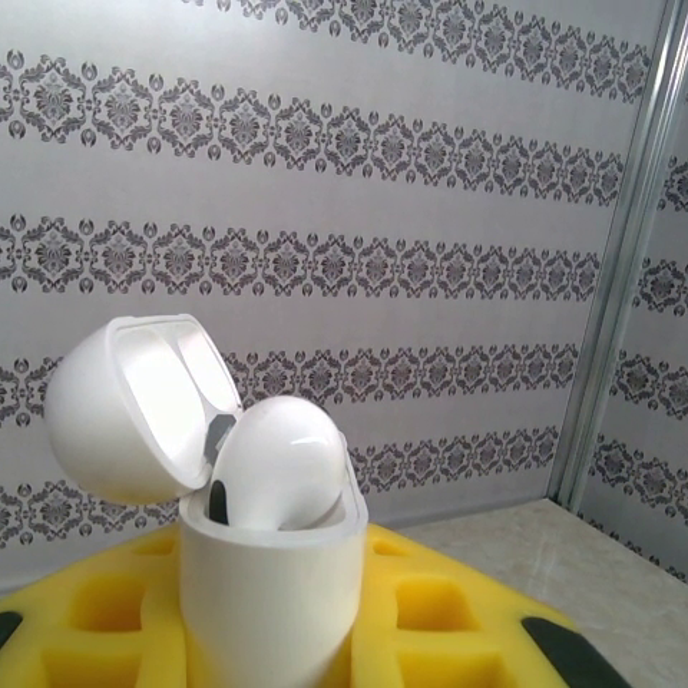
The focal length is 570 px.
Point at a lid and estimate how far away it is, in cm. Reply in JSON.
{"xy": [165, 412], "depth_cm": 6.9}
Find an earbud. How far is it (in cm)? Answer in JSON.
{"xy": [280, 476], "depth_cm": 6.2}
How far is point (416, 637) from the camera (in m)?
0.057
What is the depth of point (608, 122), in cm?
74.5
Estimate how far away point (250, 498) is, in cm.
6.2
